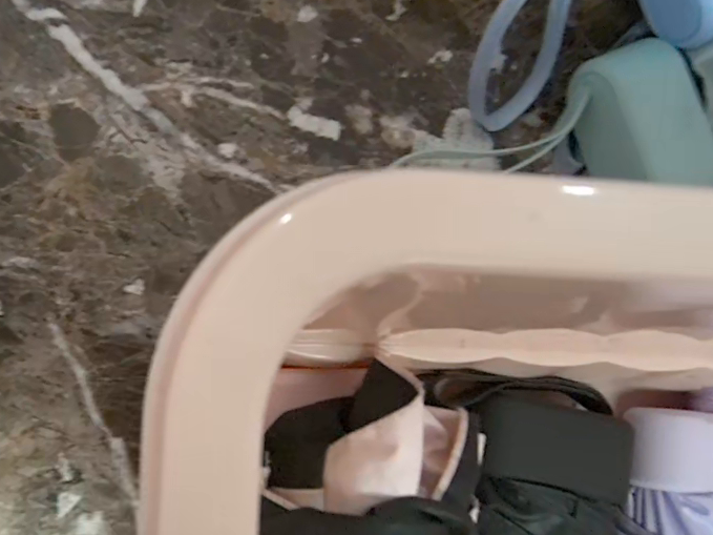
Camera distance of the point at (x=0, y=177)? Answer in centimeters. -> 20.8 centimeters
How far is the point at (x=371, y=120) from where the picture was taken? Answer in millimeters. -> 251 millimeters
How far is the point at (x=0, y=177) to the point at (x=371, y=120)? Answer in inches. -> 4.9 inches
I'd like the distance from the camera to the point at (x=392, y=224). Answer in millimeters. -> 91 millimeters
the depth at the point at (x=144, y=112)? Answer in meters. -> 0.226 meters
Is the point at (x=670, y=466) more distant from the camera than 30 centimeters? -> No
